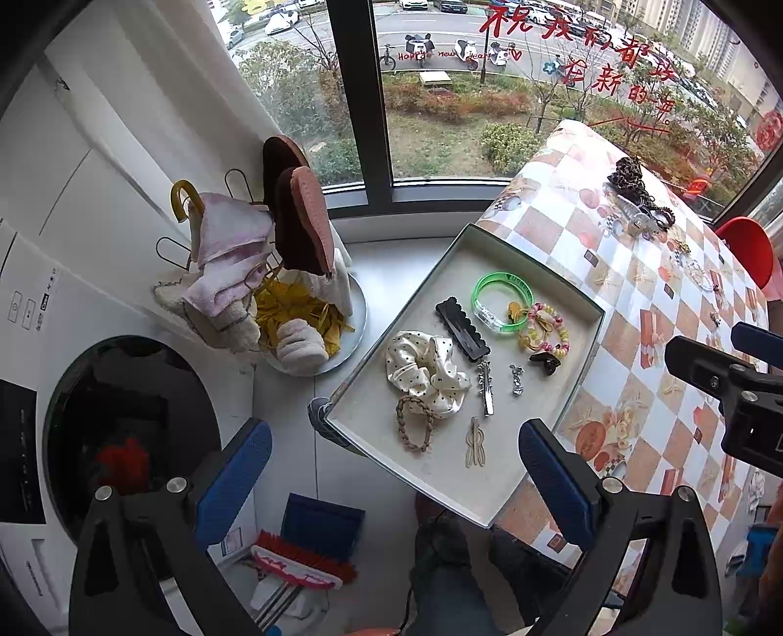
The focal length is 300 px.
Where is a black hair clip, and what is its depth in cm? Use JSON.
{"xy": [462, 328], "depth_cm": 34.3}
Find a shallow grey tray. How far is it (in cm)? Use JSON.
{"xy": [541, 275], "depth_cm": 34.4}
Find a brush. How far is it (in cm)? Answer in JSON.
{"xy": [298, 568], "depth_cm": 58.3}
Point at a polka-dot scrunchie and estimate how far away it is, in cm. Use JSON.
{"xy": [425, 373], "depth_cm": 31.2}
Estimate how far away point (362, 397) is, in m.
0.335
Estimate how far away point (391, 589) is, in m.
0.669
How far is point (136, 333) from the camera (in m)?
0.409
